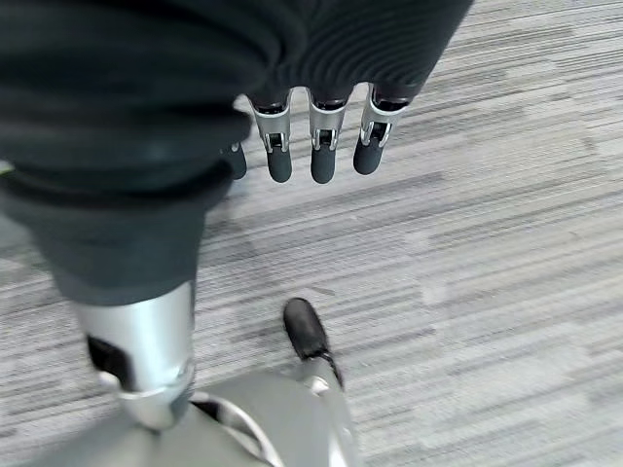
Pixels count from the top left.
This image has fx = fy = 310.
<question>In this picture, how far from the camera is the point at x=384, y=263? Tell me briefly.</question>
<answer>The camera depth at the point at x=384, y=263 is 58.2 centimetres.</answer>
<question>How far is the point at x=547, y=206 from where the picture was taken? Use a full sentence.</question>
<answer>The image puts the point at x=547, y=206 at a depth of 58.5 centimetres.</answer>
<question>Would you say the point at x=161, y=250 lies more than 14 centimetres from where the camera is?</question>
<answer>Nope.</answer>
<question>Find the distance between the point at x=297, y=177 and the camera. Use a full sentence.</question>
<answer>In camera coordinates, the point at x=297, y=177 has a depth of 60.3 centimetres.</answer>
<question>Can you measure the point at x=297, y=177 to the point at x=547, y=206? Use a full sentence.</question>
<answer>Measured in 3D, the distance from the point at x=297, y=177 to the point at x=547, y=206 is 48.0 centimetres.</answer>
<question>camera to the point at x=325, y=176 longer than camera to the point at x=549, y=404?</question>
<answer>Nope.</answer>
